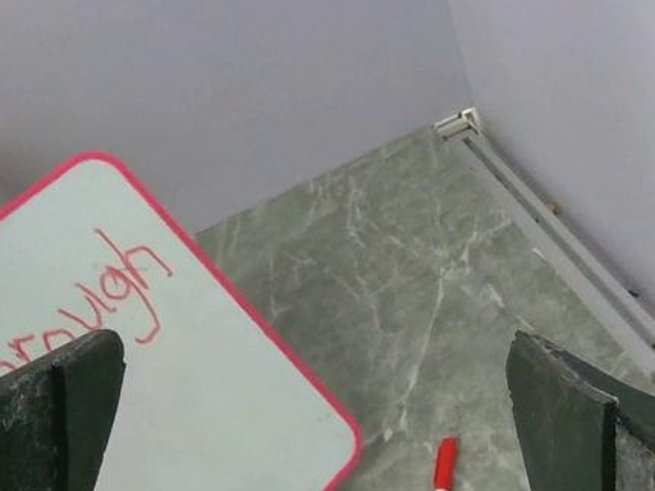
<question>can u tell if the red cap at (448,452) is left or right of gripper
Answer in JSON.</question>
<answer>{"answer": "right"}</answer>
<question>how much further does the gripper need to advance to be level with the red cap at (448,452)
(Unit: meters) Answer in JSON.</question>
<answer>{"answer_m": 0.128}</answer>
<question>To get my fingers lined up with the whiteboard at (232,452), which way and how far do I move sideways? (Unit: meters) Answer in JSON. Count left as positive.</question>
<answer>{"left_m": 0.071}</answer>
